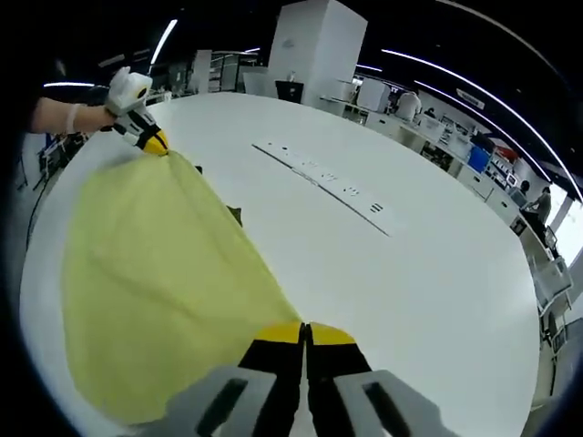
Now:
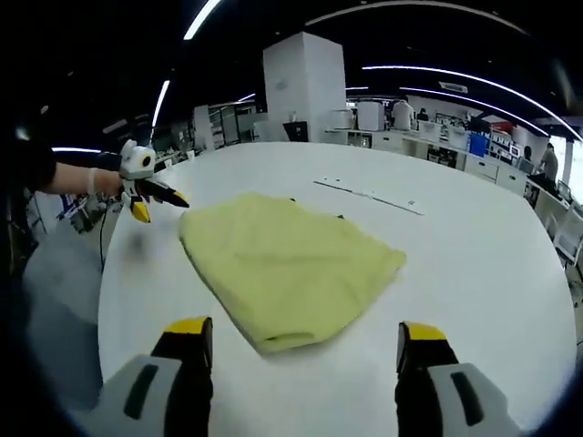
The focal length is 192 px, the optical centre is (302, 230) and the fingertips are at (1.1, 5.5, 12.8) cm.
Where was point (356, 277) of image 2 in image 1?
[207, 352]
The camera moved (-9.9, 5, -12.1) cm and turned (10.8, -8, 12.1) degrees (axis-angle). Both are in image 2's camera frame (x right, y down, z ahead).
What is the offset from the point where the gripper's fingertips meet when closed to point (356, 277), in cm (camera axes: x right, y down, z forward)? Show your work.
Same point in image 1: (207, 352)
Lens distortion: too large to triangulate
Estimated depth ≈ 20.1 cm
Right of the camera ≈ 6.0 cm
Down from the camera ≈ 5.1 cm
Offset = (right, down, depth) − fingertips = (6.0, 5.1, 20.1) − (1.1, 5.5, 12.8) = (4.9, -0.4, 7.3) cm
Between the fingers? no
